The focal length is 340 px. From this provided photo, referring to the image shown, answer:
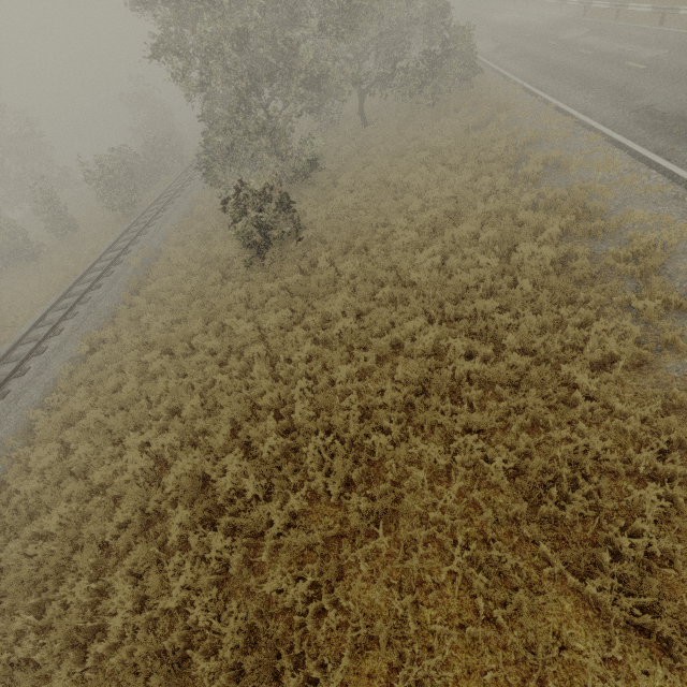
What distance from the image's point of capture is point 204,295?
1265 cm

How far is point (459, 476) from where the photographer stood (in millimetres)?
5859

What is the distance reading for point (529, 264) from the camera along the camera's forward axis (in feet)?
29.2

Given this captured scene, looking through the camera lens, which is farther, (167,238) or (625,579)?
(167,238)

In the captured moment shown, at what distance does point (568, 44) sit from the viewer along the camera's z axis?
68.8 feet

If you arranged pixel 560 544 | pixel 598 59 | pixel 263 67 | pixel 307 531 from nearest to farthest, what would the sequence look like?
pixel 560 544 → pixel 307 531 → pixel 263 67 → pixel 598 59

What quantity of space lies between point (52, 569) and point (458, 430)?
26.8 ft

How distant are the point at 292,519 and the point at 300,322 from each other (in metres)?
5.75

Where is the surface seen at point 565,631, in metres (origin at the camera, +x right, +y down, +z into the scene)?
(2.82, 3.67, 4.38)

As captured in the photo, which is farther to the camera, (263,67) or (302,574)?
(263,67)

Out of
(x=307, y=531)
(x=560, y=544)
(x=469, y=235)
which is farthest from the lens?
(x=469, y=235)

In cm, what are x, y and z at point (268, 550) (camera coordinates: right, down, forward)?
(-131, 364, 604)

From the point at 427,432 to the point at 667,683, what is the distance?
4039mm

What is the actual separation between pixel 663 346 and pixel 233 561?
340 inches

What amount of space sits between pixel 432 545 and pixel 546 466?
2.26m

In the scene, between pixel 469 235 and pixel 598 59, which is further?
pixel 598 59

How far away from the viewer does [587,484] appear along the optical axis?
5.15 m

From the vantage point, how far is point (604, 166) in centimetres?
1080

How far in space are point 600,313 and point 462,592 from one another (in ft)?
20.4

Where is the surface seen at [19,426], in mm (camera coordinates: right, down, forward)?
(-9805, 2520, 10406)

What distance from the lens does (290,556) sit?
5.99m

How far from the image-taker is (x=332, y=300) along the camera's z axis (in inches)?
408

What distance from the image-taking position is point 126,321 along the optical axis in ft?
44.2
